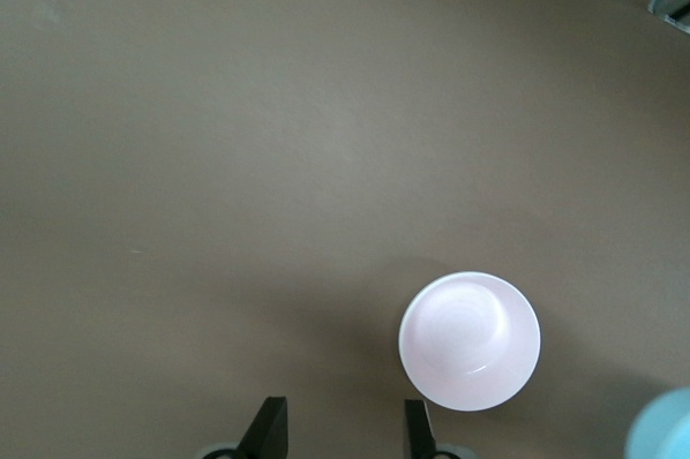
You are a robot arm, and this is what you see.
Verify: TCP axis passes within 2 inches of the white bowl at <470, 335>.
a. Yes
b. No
b
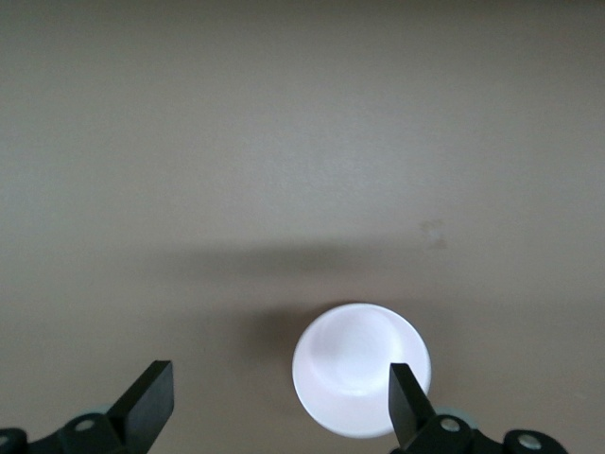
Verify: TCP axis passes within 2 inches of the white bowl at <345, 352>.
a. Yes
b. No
b
